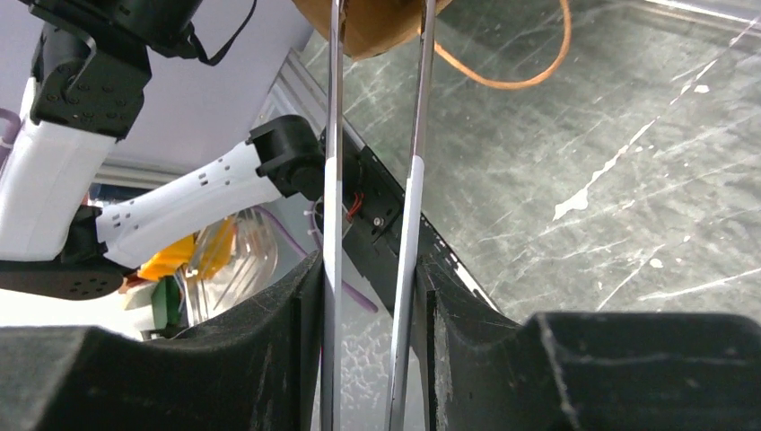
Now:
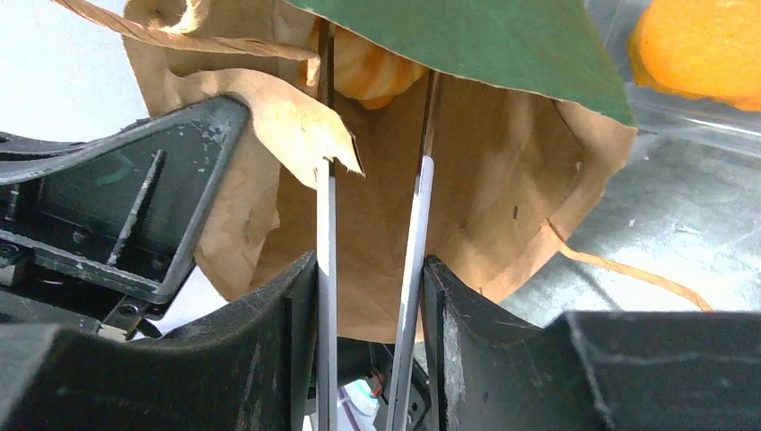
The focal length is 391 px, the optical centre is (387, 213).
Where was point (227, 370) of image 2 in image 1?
on the gripper
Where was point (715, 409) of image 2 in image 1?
on the gripper
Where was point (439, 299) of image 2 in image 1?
on the gripper
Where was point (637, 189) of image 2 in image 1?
[583, 39]
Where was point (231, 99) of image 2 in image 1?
out of view
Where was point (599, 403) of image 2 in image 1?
on the gripper
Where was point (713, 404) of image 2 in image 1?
on the gripper
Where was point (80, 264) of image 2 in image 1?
out of view
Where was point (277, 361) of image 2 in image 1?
on the gripper
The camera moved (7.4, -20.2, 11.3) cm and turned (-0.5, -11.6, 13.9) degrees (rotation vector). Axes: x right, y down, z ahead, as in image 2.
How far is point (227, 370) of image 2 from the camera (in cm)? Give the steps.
In image 1: it moves with the camera, so can't triangulate
Depth ≈ 6.0 cm
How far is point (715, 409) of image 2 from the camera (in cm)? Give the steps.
In image 1: it moves with the camera, so can't triangulate
Depth ≈ 2.9 cm
